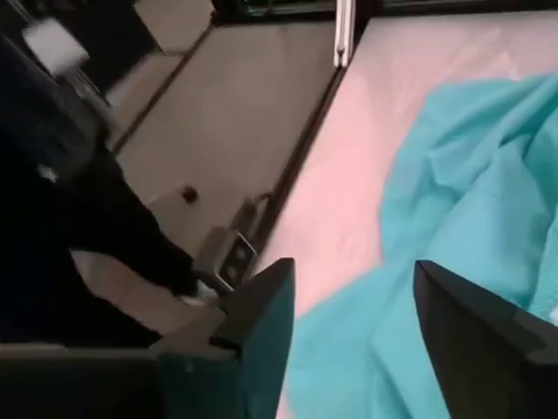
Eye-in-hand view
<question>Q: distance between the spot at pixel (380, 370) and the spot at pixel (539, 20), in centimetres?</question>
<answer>46 centimetres.</answer>
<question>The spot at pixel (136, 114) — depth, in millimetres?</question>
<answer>2220 millimetres.</answer>
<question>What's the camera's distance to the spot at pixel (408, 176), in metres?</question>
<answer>0.34 metres.</answer>
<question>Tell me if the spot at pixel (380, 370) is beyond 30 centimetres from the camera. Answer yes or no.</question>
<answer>No.</answer>
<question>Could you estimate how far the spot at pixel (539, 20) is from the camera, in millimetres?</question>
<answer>430 millimetres.</answer>
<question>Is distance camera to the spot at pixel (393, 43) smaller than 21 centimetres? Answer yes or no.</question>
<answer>No.</answer>
